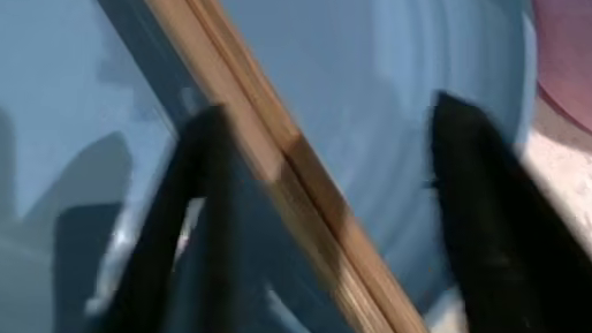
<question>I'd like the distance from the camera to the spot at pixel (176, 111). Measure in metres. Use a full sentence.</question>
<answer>The distance from the camera to the spot at pixel (176, 111) is 0.181 metres.</answer>
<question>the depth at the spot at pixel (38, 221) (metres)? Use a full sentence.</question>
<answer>Along the camera's viewing axis, the spot at pixel (38, 221) is 0.167 metres out.</answer>
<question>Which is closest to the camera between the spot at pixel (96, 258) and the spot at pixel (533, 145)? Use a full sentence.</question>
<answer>Of the spot at pixel (96, 258) and the spot at pixel (533, 145), the camera is closer to the spot at pixel (96, 258).</answer>
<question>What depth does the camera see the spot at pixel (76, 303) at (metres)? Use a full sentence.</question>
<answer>From the viewpoint of this photo, the spot at pixel (76, 303) is 0.165 metres away.</answer>
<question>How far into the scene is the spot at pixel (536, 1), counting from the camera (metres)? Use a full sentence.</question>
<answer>The estimated depth of the spot at pixel (536, 1) from the camera is 0.190 metres.</answer>
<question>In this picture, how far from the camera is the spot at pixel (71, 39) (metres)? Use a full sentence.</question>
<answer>The camera sees the spot at pixel (71, 39) at a depth of 0.179 metres.</answer>
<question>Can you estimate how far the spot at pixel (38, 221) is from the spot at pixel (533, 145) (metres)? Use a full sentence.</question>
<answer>In the real scene, the spot at pixel (533, 145) and the spot at pixel (38, 221) are separated by 0.137 metres, point to point.</answer>
